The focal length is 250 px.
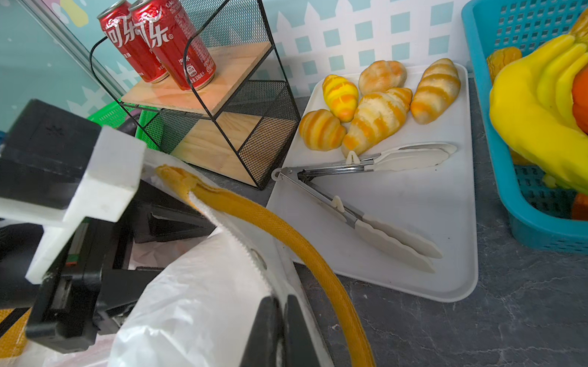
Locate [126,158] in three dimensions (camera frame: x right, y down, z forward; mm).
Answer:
(-76, -11, 108)

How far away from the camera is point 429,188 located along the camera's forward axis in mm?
336

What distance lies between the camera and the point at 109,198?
0.10 metres

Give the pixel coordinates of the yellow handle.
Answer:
(316,260)

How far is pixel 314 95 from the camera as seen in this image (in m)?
0.52

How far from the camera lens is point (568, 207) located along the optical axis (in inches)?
10.97

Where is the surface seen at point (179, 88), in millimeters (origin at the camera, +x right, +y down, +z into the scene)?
(-175, -137, 366)

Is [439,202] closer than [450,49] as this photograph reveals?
Yes

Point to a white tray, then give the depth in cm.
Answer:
[432, 229], 30.9 cm

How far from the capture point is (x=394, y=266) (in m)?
0.30

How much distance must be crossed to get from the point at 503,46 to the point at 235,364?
1.678ft

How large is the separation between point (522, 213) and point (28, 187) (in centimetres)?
29.0

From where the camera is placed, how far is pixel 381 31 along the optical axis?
444 mm

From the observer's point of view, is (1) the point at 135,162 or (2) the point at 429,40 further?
(2) the point at 429,40

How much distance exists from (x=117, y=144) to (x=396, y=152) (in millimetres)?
322

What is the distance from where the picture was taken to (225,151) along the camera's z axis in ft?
1.68

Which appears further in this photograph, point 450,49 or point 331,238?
point 450,49

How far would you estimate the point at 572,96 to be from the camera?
24.7 centimetres

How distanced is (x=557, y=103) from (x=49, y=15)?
3.360 feet
